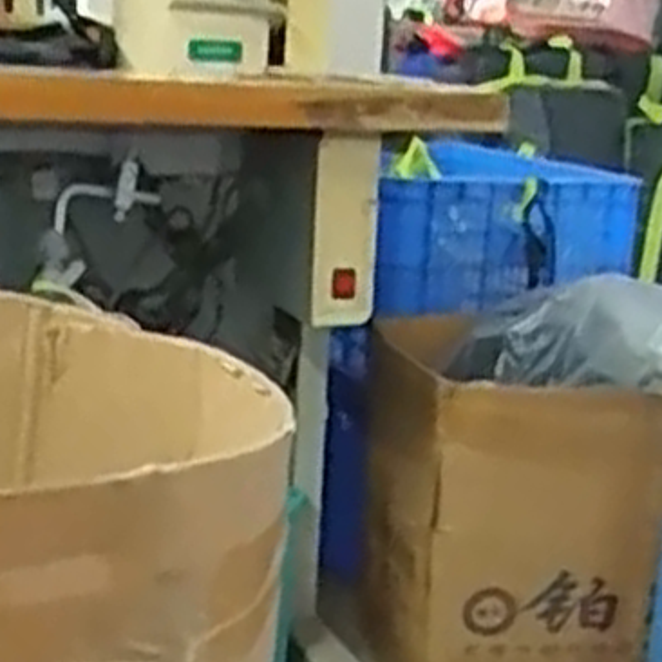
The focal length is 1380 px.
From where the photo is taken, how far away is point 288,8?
4.605ft

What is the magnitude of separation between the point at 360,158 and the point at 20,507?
891 mm

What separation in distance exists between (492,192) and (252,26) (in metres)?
0.555

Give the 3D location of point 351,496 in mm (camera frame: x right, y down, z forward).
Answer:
(29, 234, 1932)

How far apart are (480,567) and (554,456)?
0.152 m

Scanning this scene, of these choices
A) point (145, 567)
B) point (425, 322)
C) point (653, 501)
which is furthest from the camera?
point (425, 322)

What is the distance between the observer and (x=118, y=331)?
0.930 metres

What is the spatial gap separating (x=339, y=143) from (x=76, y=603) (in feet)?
2.909

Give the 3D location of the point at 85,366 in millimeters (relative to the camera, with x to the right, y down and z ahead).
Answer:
(-169, 25, 953)

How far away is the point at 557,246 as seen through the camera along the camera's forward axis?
192.8 cm

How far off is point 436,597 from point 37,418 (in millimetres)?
699

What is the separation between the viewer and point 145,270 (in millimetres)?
1651

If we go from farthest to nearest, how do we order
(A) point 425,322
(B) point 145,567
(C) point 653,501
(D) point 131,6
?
1. (A) point 425,322
2. (C) point 653,501
3. (D) point 131,6
4. (B) point 145,567

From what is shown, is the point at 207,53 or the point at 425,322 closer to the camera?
the point at 207,53

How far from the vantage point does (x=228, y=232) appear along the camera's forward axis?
1.632m

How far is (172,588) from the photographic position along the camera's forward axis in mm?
566

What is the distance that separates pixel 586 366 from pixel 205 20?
0.607 metres

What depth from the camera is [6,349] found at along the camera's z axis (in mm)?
981

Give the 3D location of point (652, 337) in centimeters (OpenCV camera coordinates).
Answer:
(36.0, 0.7, 153.9)

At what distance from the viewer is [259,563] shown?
26.29 inches

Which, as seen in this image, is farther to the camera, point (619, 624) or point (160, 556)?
point (619, 624)

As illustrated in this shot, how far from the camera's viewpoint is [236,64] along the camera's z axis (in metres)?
1.388

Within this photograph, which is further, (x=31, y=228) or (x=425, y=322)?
(x=425, y=322)
